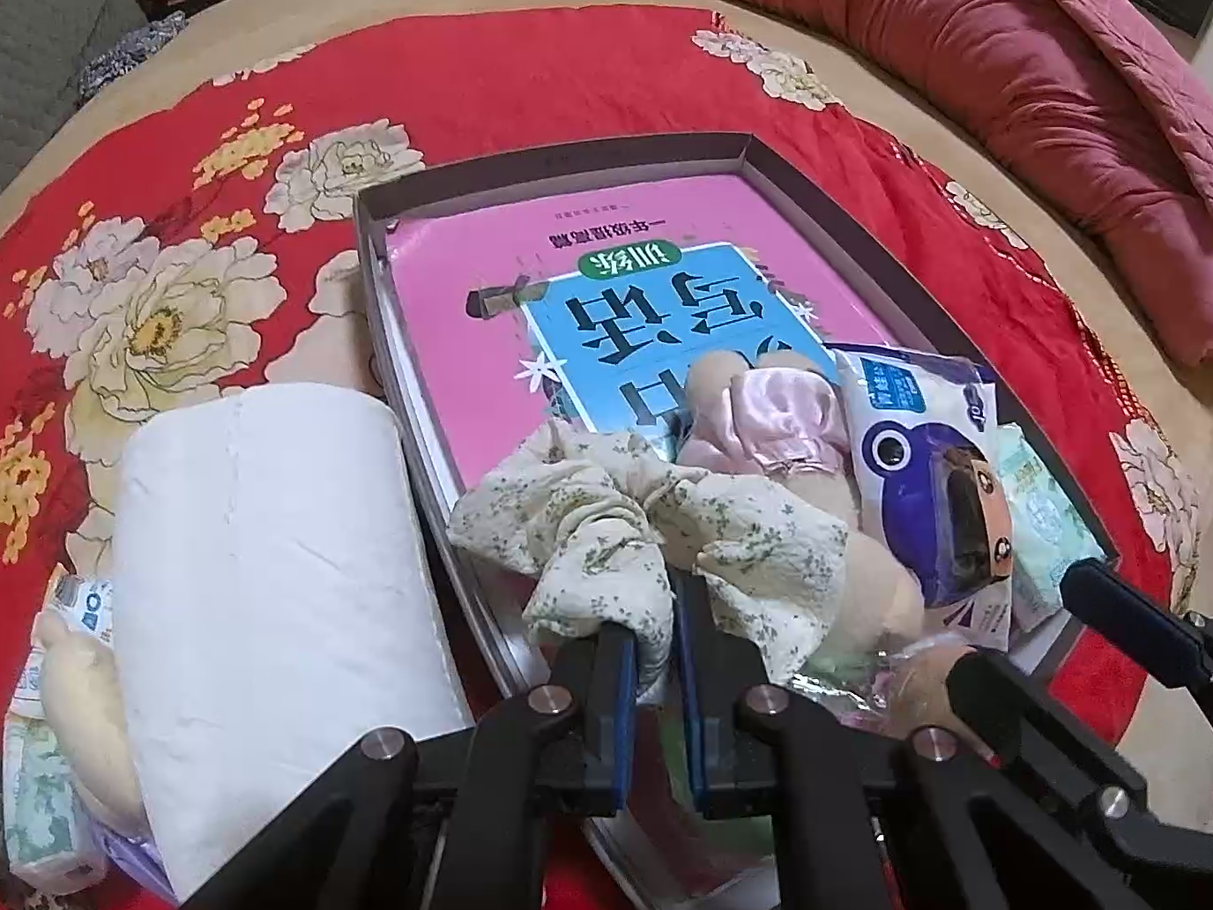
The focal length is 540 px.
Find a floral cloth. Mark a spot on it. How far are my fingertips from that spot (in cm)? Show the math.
Where the fingertips would meet: at (660, 594), depth ≈ 13.1 cm
Floral cloth: at (586, 512), depth ≈ 11.9 cm
Ahead = object depth − fingertip depth = 11.9 − 13.1 = -1.2 cm
Right of the fingertips ≈ -1.7 cm
Down from the fingertips ≈ -2.2 cm
Straight-line distance = √(ahead² + right² + down²) = √((-1.2)² + (-1.7)² + (-2.2)²) = 3.0 cm
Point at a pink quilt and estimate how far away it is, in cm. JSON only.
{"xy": [1056, 126], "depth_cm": 37.1}
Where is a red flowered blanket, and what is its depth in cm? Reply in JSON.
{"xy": [214, 305], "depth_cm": 19.7}
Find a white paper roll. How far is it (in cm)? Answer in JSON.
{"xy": [278, 623], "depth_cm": 7.7}
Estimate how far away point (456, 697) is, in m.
0.10
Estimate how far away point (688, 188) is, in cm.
27.6
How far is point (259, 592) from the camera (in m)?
0.08
